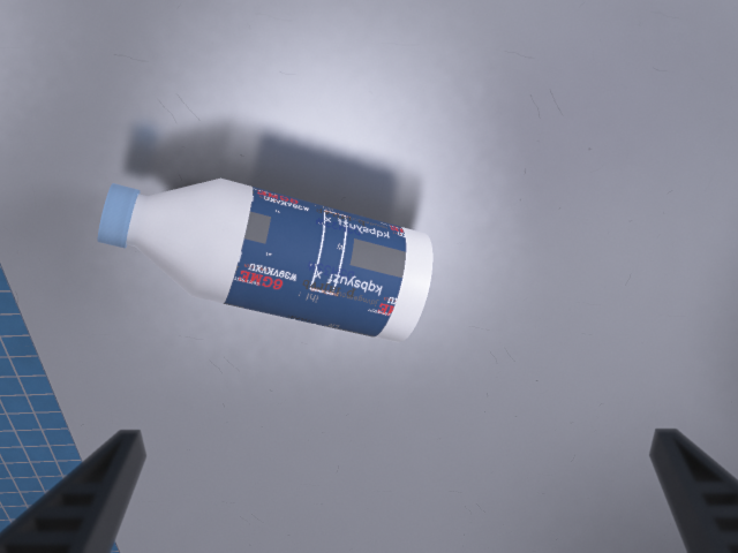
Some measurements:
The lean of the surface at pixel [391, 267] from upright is 38°.
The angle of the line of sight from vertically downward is 40°.
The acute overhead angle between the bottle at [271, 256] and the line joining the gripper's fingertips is 22°.
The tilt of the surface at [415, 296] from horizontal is 31°.
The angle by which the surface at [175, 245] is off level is 35°.
